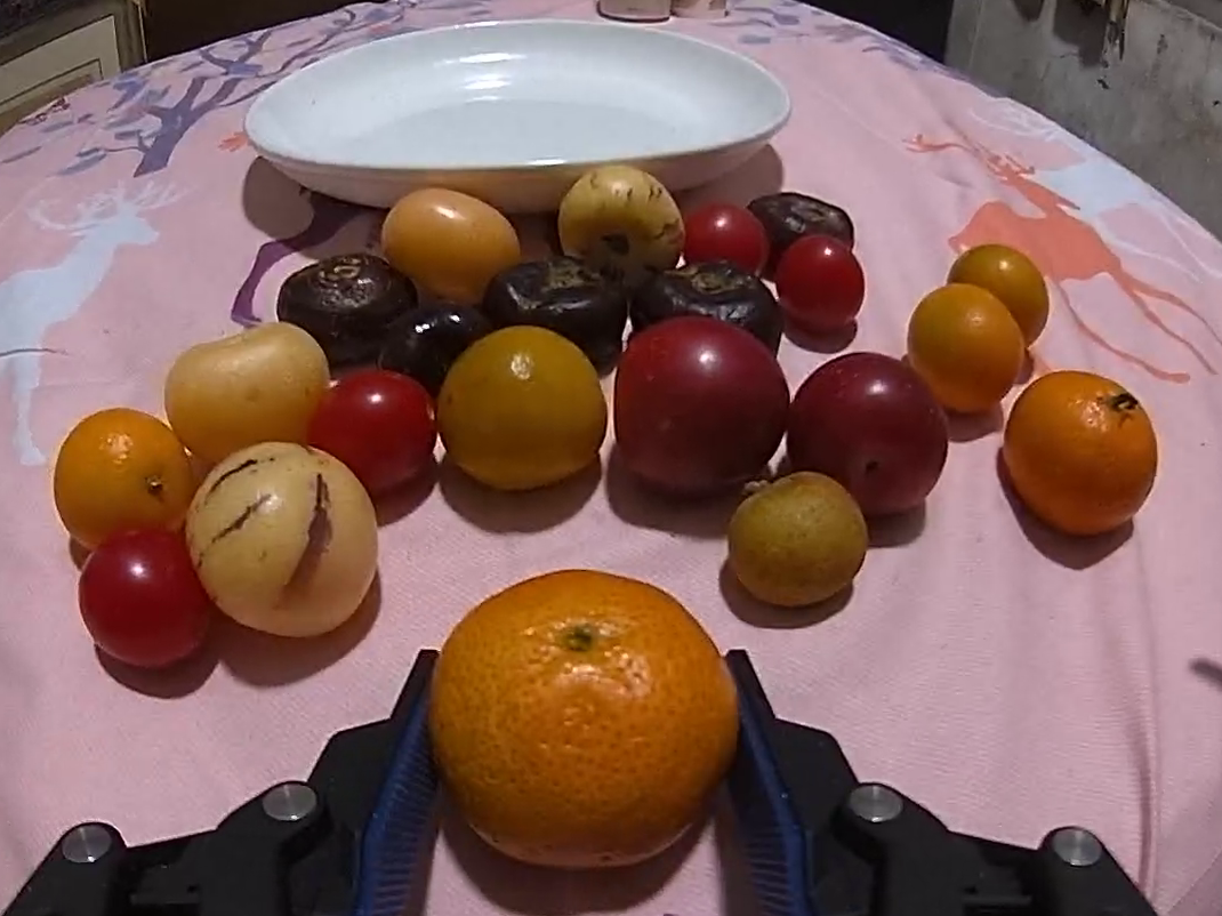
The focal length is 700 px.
- At a constant speed, which of the big orange seen at [584, 715] or the little brown fruit seen at [796, 538] would the camera reach later if heading straight for it?
- The little brown fruit.
- Suppose the lens faces north horizontally: is the striped yellow fruit seen at [281, 538] more to the east or west of the image centre?
- West.
- If the robot grabbed the little brown fruit seen at [796, 538] when it meant to grab the striped yellow fruit seen at [281, 538], did it err to the left or right?
- Right.
- Suppose the picture is mirrored left-to-right. Is the small red tomato seen at [144, 595] then to the right or left of the big orange seen at [584, 715]?
- Right.
- In the image, which direction should the small red tomato seen at [144, 595] be nudged to increase its distance from the big orange seen at [584, 715], left or right?
- Left.
